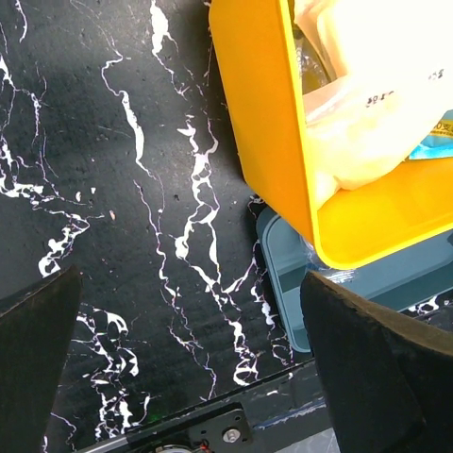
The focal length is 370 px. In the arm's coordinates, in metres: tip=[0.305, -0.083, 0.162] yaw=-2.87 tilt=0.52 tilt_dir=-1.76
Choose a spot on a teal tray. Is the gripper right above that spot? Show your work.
Teal tray: pixel (433, 266)
Where the gripper would land: (143, 179)
Gap right in the picture: about 0.296 m
Gap up in the picture: about -0.111 m
Picture right, in the arm's axes = (cos(yaw), sin(yaw)) = (cos(-2.87), sin(-2.87)) = (-0.963, -0.268)
Picture up, in the arm's axes = (-sin(yaw), cos(yaw)) = (0.268, -0.963)
Move = gap right * picture right + gap up * picture up = 0.296 * (-0.963, -0.268) + (-0.111) * (0.268, -0.963) = (-0.315, 0.028) m
Target = tip + move = (0.305, -0.083) + (-0.315, 0.028) = (-0.010, -0.055) m
Length of the move = sqrt((-0.315)^2 + 0.028^2) = 0.316 m
Lined up (within 0.02 m)? 0.316 >= 0.02, so no
